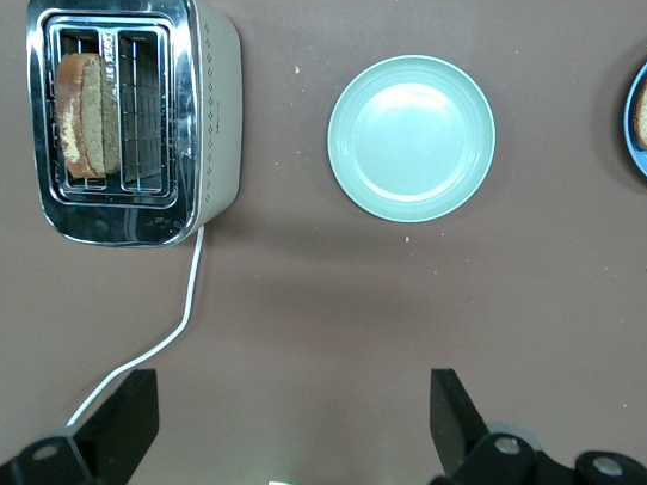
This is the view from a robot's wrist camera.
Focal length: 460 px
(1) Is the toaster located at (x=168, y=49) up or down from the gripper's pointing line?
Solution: In gripper coordinates, pointing straight at the toaster located at (x=168, y=49) requires the gripper to move up.
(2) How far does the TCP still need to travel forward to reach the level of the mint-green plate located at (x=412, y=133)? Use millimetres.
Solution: 414 millimetres in the pointing direction.
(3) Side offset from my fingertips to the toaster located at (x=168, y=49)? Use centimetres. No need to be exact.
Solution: 12 centimetres to the left or so.
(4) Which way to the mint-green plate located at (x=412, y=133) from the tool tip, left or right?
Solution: Confirmed: right.
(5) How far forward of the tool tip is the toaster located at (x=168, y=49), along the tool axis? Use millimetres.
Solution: Around 245 millimetres forward.
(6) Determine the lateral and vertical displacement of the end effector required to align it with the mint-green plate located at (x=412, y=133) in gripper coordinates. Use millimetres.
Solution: You'd move 117 millimetres to the right and 112 millimetres up.
